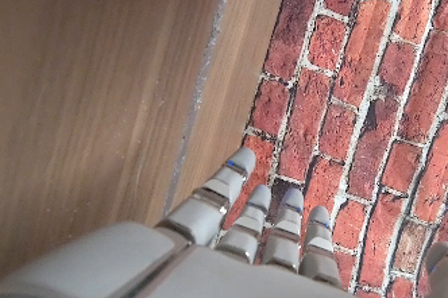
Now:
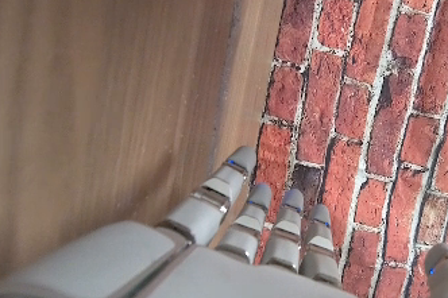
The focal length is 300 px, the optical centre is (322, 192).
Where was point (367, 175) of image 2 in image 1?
[347, 196]
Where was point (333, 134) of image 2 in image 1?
[317, 152]
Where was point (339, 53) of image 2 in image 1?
[328, 73]
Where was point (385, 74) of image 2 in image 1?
[371, 99]
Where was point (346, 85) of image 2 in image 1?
[332, 105]
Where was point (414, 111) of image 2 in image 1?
[398, 137]
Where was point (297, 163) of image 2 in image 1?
[277, 178]
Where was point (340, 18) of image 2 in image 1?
[332, 39]
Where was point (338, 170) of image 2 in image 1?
[318, 188]
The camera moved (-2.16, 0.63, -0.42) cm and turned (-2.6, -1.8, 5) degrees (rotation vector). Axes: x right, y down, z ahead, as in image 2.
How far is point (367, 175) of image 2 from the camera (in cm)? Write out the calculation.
Same point in image 1: (347, 196)
Lens distortion: small
Corrected for the turn = (347, 196) rotated by (2.6, 1.8, -5) degrees = (356, 180)
Disparity in x = 356 − 367 = -11 px
Pixels from centre = 356 − 322 = 34 px
Depth = (focal length × move right − pixels from centre × move ahead) / disparity = (300 × (-2.16) − 34 × (-0.42)) / (-11) = (-648 − (-14.28)) / (-11) = -633.72 / (-11) = 57.6 cm
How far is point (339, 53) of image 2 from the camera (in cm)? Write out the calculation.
Same point in image 1: (328, 73)
Lens distortion: small, but non-square pixels can throw off triangulation
Depth by eye ≈ 53.9 cm
